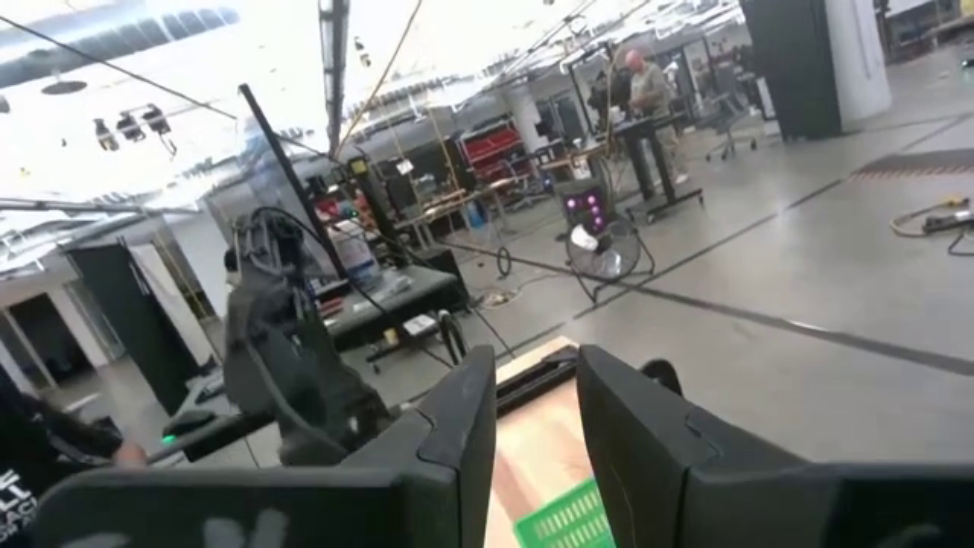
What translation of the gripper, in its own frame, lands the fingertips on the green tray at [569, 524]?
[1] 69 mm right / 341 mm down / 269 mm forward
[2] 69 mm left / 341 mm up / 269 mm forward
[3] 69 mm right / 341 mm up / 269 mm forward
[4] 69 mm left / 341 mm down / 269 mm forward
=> 1
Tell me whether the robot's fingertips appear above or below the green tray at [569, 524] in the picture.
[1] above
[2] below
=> 1
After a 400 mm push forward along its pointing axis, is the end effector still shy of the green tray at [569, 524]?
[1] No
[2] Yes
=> 1
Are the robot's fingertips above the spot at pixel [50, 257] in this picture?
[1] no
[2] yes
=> 1
